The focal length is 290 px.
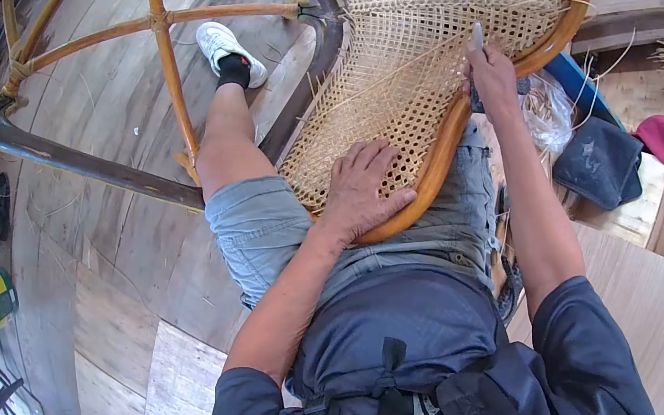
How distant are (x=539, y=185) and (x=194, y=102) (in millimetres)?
832

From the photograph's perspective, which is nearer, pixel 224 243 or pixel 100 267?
pixel 224 243

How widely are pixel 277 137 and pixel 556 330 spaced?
51.6 centimetres

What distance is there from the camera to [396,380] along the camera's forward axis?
0.731ft

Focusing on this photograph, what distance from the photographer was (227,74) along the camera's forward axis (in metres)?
0.651

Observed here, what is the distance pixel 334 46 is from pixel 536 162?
40.3cm

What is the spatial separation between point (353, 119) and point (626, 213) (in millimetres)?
665

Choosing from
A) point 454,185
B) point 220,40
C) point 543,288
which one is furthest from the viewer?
point 220,40

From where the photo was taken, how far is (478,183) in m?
0.412

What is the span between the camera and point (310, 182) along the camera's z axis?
480 mm

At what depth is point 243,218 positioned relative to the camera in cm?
40.7

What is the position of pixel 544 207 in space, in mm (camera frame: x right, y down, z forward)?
(235, -6, 264)

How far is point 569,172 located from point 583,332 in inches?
19.40

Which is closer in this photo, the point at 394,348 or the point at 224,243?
the point at 394,348

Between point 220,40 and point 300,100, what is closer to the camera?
point 300,100

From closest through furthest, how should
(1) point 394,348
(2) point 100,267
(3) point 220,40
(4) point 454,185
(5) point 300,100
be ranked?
(1) point 394,348 → (4) point 454,185 → (5) point 300,100 → (3) point 220,40 → (2) point 100,267

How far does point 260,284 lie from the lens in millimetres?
398

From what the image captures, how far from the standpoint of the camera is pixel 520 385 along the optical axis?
15.7 centimetres

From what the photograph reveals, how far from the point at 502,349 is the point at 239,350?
0.287 m

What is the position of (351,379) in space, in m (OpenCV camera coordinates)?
(0.015, 0.162, 0.244)

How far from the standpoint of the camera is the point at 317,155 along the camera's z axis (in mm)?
488

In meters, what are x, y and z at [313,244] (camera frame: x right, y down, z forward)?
(-0.024, 0.047, 0.372)

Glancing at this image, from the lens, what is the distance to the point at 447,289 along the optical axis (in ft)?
0.957
